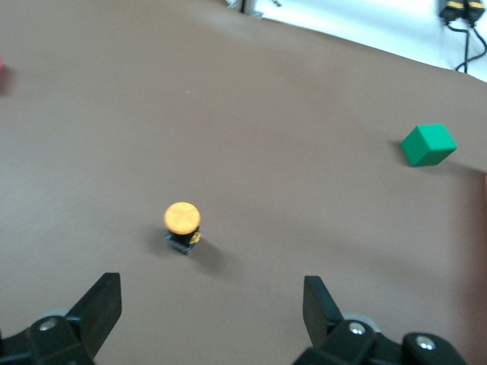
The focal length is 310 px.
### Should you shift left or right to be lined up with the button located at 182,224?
Left.

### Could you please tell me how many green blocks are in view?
There is one green block in view.

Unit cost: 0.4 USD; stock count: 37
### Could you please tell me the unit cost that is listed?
The listed unit cost is 0.4 USD.

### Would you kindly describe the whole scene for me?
A small object with a round yellow top and a green block rest on a plain surface, with black gripper parts visible along the bottom edge. Part of a white area with dark cables shows at the top right, and bits of reddish things peek in at the left and right edges.

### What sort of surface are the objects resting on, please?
A plain brownish-grey surface.

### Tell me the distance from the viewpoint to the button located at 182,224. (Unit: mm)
352 millimeters.

